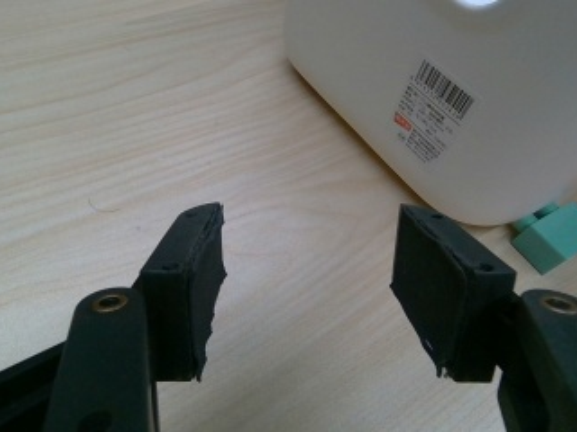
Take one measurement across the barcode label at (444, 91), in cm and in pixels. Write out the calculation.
Physical size: about 2.3 cm
Endpoints: (418, 70), (467, 109)
Apparent size = sqrt((467 - 418)^2 + (109 - 70)^2) = 63 px
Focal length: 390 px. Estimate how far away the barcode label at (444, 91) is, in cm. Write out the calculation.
Depth = focal length * physical size / apparent size = 390 * 2.3 / 63 = 14.2 cm
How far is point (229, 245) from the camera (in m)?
0.16
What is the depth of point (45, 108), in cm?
19.7
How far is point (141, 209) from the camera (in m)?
0.17
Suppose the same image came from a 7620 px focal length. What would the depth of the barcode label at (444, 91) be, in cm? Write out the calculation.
Depth = focal length * physical size / apparent size = 7620 * 2.3 / 63 = 278.2 cm
